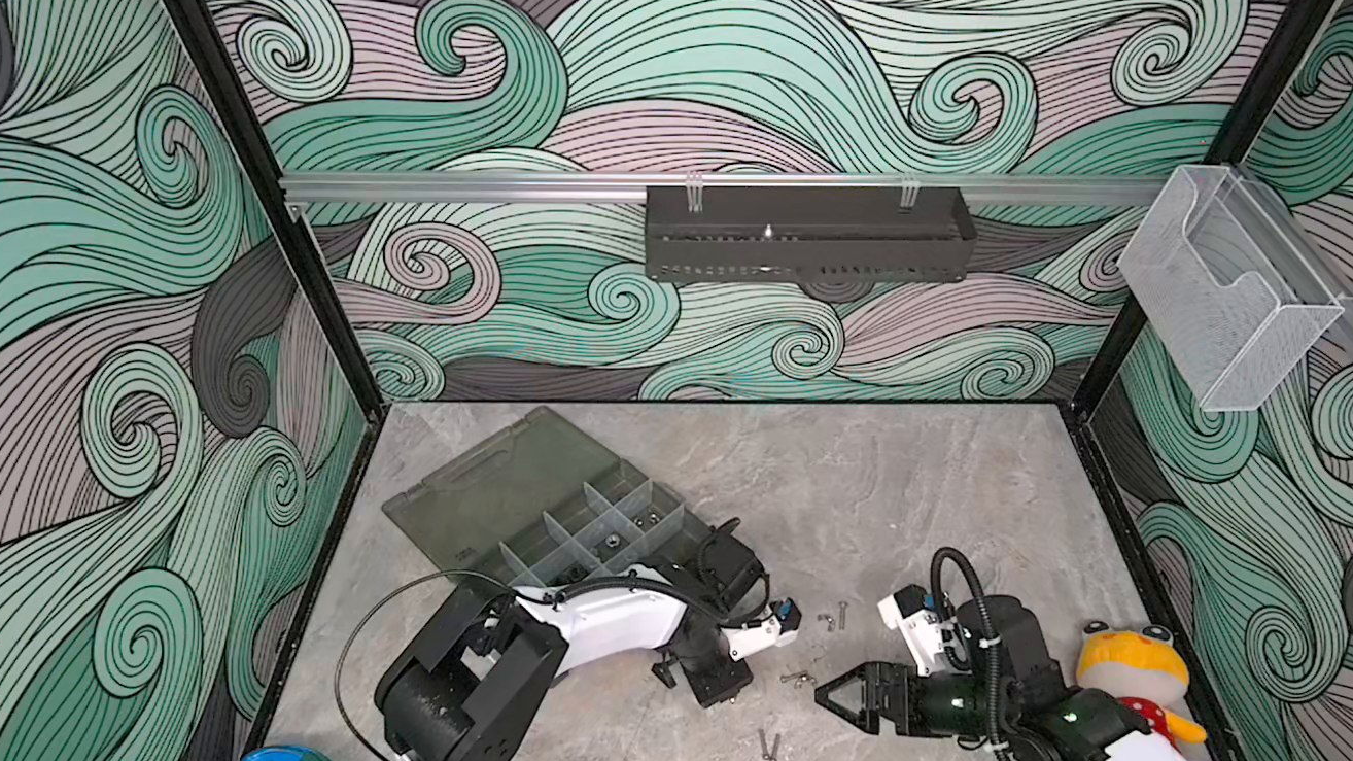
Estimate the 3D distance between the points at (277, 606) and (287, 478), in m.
0.17
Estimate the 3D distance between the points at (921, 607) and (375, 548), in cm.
74.8
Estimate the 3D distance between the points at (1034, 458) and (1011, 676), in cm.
62.3
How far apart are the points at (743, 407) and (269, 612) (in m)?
0.74
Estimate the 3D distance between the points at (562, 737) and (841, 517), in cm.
49.2
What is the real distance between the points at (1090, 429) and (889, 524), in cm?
45.4
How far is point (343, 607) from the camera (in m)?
1.00
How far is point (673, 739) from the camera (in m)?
0.88
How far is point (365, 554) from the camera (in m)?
1.05
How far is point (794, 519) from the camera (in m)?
1.09
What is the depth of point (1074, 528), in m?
1.08
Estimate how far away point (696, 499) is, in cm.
111.4
